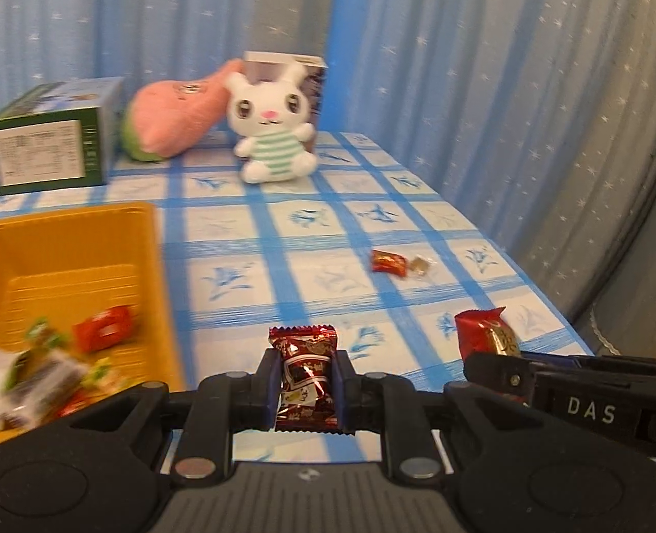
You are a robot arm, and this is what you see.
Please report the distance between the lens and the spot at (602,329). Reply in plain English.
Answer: In this image, the depth of the spot at (602,329) is roughly 1091 millimetres.
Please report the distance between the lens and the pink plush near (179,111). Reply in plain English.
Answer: In this image, the depth of the pink plush near (179,111) is roughly 558 millimetres.
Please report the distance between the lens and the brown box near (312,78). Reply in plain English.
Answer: In this image, the depth of the brown box near (312,78) is roughly 586 millimetres.
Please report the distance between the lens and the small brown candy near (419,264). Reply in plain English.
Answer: In this image, the depth of the small brown candy near (419,264) is roughly 482 millimetres.
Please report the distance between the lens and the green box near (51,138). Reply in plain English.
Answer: In this image, the depth of the green box near (51,138) is roughly 435 millimetres.
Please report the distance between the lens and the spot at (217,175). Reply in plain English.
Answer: In this image, the depth of the spot at (217,175) is roughly 588 millimetres.
